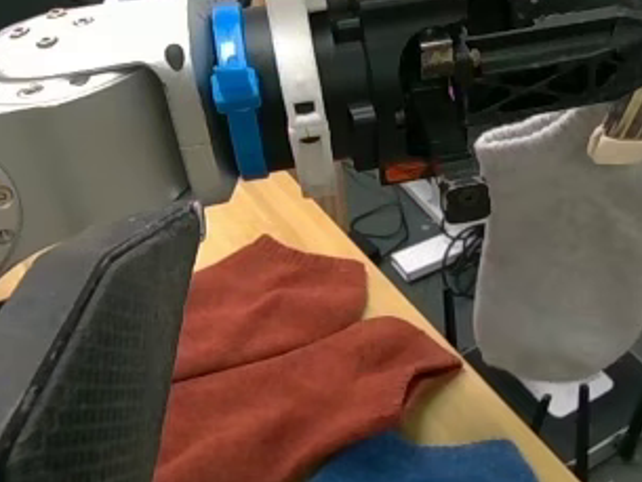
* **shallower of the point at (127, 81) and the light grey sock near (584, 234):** The point at (127, 81).
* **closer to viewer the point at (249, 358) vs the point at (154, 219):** The point at (154, 219).
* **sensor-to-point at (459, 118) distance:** 23.8 cm.
